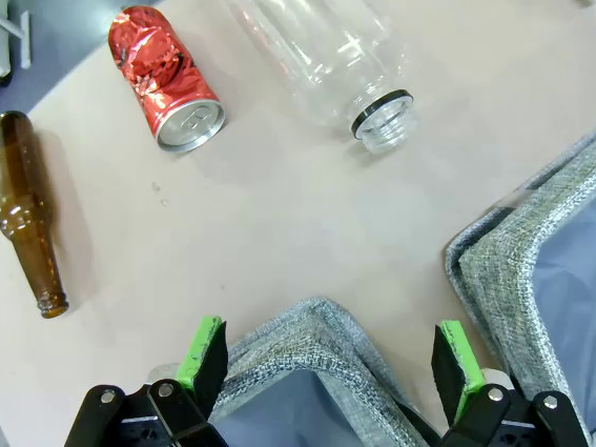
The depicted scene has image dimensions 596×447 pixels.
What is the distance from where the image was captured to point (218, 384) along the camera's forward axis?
11.9 centimetres

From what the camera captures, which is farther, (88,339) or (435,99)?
(88,339)

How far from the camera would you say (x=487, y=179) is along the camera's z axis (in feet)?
0.76

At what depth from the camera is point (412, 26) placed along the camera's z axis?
10.01 inches

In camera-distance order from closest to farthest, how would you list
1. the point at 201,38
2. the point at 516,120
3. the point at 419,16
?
1. the point at 516,120
2. the point at 419,16
3. the point at 201,38

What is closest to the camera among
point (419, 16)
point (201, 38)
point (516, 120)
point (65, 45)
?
point (516, 120)

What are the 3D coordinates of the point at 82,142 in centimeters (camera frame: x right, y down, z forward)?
(-19.0, -7.2, 29.4)

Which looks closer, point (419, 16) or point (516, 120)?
point (516, 120)

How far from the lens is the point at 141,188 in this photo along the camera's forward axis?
0.905ft

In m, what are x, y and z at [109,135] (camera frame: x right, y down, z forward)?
(-0.158, -0.075, 0.289)

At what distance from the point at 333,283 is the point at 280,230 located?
49mm

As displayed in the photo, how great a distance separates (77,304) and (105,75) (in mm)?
203

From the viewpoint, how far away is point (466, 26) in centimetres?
24.7

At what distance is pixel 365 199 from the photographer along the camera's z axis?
0.805 feet

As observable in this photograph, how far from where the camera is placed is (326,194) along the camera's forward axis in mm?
250

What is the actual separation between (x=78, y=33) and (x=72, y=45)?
2.53 inches

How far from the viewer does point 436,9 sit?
25.3 cm

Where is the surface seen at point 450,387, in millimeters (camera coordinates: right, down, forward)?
(49, 53, 109)

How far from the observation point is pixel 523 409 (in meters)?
0.09

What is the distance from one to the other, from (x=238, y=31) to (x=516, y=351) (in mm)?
293

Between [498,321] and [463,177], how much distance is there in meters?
0.11

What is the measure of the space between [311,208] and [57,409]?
292 mm

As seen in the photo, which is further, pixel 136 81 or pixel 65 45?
pixel 65 45
